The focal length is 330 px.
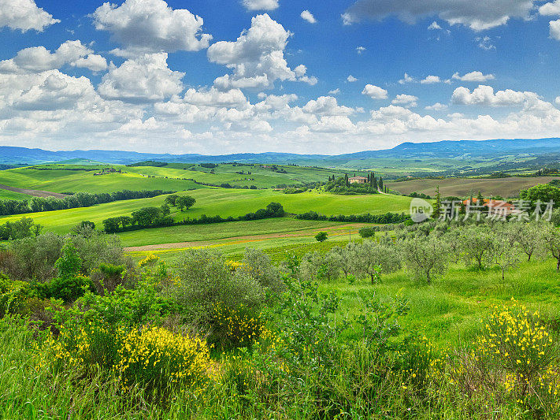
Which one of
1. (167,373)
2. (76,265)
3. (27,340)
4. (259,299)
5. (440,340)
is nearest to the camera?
(167,373)

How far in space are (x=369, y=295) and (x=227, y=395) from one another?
3885 mm

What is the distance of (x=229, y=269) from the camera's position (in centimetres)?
1745

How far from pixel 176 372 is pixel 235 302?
300 inches

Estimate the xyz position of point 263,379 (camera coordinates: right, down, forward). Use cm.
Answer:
(-39, 394, 762)

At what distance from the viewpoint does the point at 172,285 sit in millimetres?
18147

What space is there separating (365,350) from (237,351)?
22.4 feet

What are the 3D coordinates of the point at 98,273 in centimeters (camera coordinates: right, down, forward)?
(-1613, 571, 2869)

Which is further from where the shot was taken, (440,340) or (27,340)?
(440,340)

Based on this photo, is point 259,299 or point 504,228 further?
point 504,228

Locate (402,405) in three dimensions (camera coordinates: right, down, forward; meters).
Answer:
(2.13, 3.41, 5.79)

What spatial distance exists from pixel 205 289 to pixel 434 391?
11.3 metres

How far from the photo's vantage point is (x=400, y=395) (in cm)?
612

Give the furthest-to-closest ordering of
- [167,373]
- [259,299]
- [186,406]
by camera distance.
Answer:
[259,299]
[167,373]
[186,406]

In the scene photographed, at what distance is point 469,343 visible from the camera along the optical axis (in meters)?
9.67

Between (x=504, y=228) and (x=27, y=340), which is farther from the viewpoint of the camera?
(x=504, y=228)

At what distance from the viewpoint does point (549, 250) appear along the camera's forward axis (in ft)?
83.4

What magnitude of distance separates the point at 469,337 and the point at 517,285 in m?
10.4

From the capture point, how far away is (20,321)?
10.3 m

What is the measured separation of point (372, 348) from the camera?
683cm

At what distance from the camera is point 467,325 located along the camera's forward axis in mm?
12749

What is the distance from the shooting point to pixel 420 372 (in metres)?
7.12

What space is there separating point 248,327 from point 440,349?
7074 millimetres
